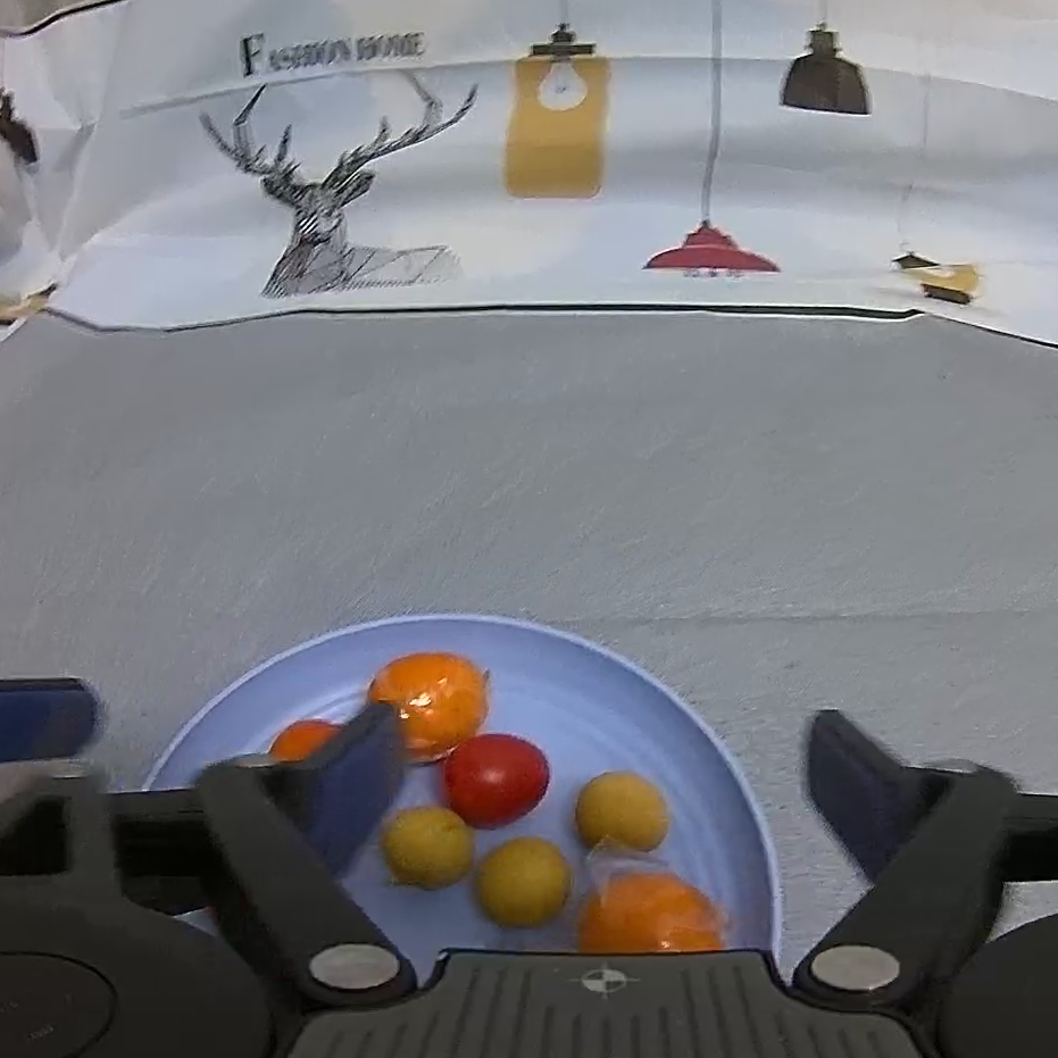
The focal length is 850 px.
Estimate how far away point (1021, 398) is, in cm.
41.8
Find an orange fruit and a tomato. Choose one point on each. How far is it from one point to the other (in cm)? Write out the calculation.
Orange fruit: pixel (441, 694), depth ≈ 26.5 cm
Tomato: pixel (498, 777), depth ≈ 25.0 cm
Difference in the image plane ≈ 3.0 cm
Depth difference = 26.5 − 25.0 = 1.5 cm
Total distance = √(difference in the image plane² + depth difference²) = √(3.0² + 1.5²) = 3.4 cm
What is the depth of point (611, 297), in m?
0.476
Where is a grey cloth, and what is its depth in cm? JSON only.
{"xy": [1054, 566], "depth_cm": 34.2}
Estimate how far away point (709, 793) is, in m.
0.254
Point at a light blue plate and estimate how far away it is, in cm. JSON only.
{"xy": [567, 694], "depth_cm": 28.5}
